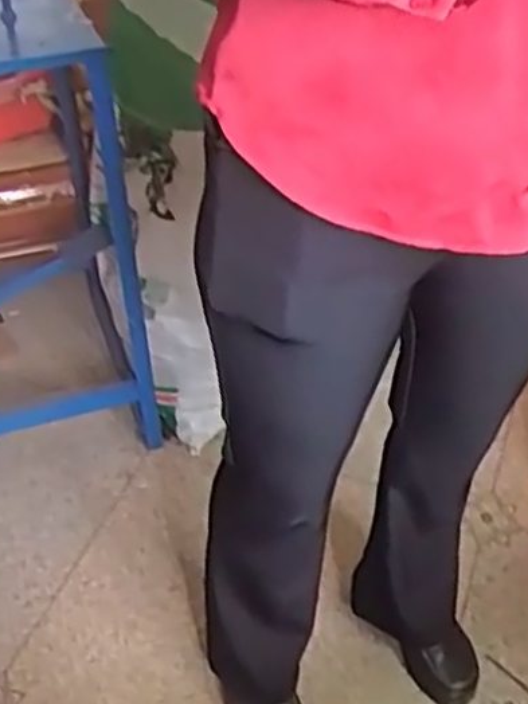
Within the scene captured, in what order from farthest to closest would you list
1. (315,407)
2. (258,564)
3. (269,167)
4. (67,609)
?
(67,609)
(258,564)
(315,407)
(269,167)

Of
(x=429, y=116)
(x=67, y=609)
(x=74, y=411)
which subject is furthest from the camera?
(x=74, y=411)

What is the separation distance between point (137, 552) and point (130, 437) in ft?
0.932

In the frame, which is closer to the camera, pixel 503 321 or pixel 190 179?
pixel 503 321

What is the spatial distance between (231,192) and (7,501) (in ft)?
3.504

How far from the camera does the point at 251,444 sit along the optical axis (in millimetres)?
906

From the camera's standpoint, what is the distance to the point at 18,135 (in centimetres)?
199.6

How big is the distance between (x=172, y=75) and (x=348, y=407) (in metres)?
0.597

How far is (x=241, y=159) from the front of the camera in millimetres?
667

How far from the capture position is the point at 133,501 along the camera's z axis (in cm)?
158.7

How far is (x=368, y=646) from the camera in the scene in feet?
4.472

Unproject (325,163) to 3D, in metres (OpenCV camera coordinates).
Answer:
(0.043, -0.131, 0.628)

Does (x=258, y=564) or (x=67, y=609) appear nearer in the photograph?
(x=258, y=564)

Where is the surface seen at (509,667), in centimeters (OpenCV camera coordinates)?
(36.2, 46.4, 133.4)

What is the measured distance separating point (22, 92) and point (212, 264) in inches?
53.43

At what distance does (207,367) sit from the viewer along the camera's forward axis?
1.682 m

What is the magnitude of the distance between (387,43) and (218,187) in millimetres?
190

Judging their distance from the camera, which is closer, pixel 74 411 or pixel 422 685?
pixel 422 685

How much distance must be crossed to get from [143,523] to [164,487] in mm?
88

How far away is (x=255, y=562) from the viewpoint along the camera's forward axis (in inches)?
42.06

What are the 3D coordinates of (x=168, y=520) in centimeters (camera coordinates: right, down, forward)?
(-16.3, 28.8, 155.5)

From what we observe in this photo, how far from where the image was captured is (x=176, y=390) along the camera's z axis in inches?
66.67

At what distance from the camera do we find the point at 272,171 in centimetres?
65.7
